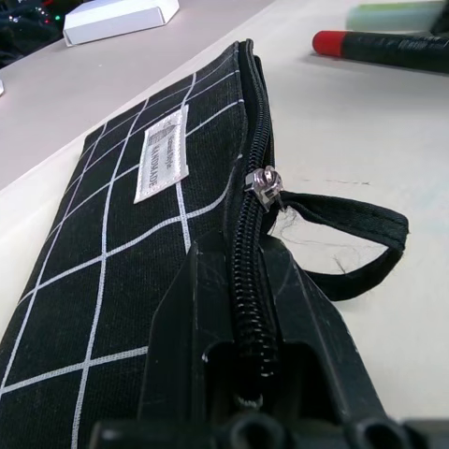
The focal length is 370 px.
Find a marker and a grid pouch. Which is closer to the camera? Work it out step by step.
Marker: at (442, 55), depth ≈ 22.2 cm
Grid pouch: at (177, 170), depth ≈ 14.3 cm
Depths: 14.3 < 22.2
Closer: grid pouch
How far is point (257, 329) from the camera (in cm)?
6.4
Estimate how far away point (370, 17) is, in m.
0.311
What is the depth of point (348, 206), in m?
0.090
